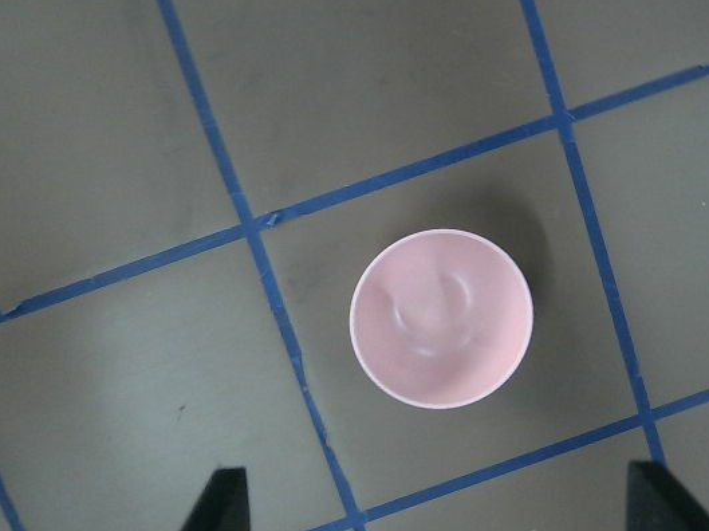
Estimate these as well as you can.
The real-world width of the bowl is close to 117 mm.
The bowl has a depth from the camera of 444 mm.
